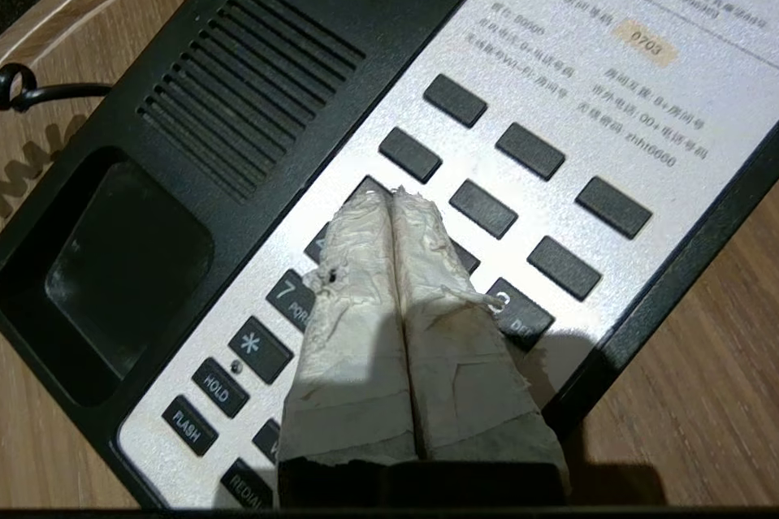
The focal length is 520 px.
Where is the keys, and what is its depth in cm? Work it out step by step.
Location: (484, 209)
Opposite edges: (457, 190), (509, 228)
Size in pixels = √((509 − 457)² + (228 − 190)²) = 64 px
Real size ≈ 1.5 cm
Distance = focal length × real size ÷ size in pixels = 520 × 1.5 ÷ 64 = 12.2 cm
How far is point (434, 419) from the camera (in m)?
0.071
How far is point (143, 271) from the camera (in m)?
0.156
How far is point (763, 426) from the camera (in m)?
0.143
